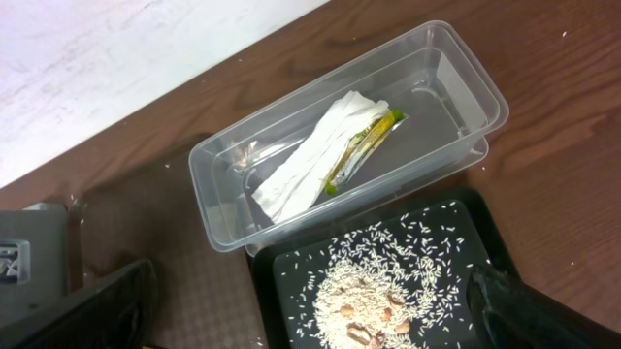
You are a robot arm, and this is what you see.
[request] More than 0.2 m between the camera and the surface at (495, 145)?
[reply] Yep.
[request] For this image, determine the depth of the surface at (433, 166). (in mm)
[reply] 347 mm or so.
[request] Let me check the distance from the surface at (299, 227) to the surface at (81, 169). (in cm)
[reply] roughly 43.5 cm
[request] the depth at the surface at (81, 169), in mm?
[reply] Depth: 558 mm.
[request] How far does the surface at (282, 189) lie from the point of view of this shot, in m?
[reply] Approximately 0.415 m.
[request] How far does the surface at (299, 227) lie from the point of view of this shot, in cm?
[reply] The depth is 39.2 cm.
